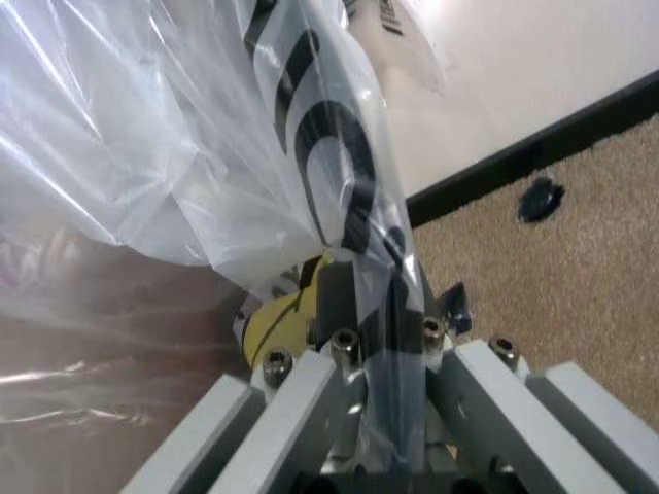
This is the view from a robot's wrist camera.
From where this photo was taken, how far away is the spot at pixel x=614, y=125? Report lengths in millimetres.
411
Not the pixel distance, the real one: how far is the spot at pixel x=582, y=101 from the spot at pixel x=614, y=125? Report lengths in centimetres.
5.0
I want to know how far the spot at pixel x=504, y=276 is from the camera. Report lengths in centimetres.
43.5
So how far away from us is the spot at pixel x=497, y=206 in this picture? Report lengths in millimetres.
478
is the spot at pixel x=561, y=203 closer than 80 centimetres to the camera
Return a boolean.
true
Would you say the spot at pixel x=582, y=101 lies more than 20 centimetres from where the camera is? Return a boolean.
true
